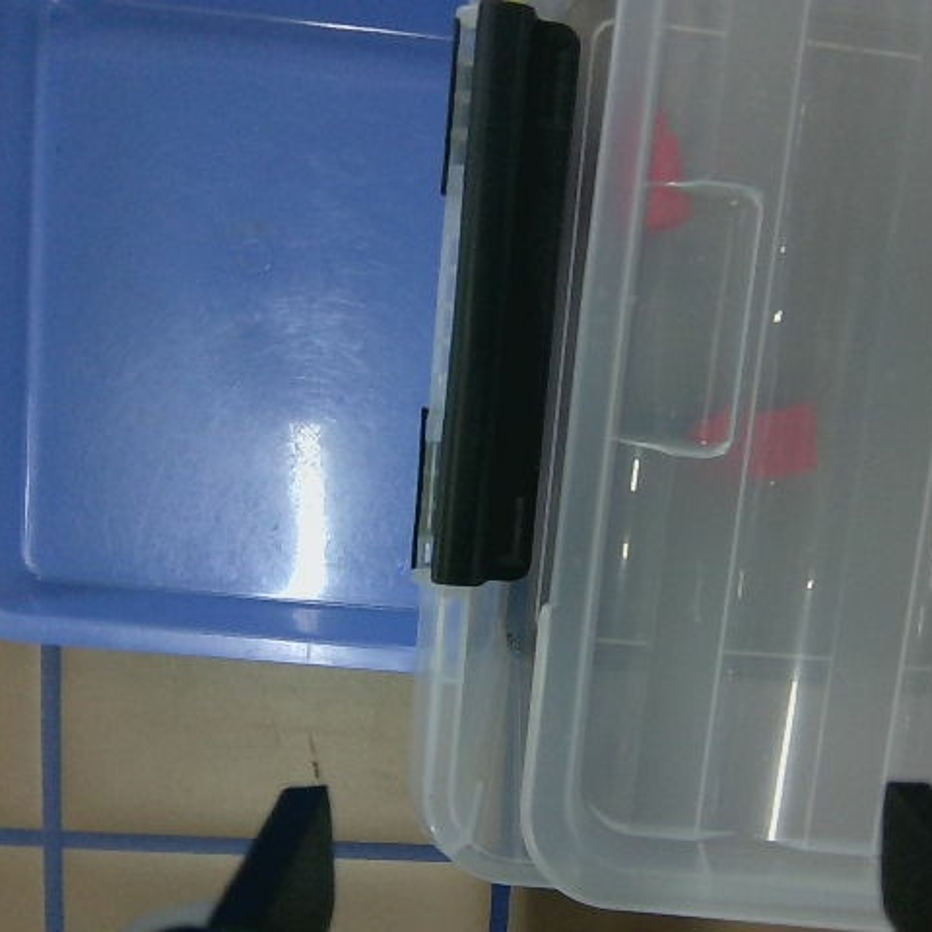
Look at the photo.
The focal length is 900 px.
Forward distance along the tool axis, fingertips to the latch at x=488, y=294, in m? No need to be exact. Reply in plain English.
For the fingertips to be even with the latch at x=488, y=294, the arm must advance 0.13 m.
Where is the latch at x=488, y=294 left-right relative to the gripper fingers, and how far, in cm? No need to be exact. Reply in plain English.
In the left-right direction, the latch at x=488, y=294 is displaced from the claw by 3 cm to the left.
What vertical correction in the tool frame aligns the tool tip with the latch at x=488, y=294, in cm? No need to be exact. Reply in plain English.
For the arm to point straight at the latch at x=488, y=294, its up/down shift in the tool frame is 10 cm up.
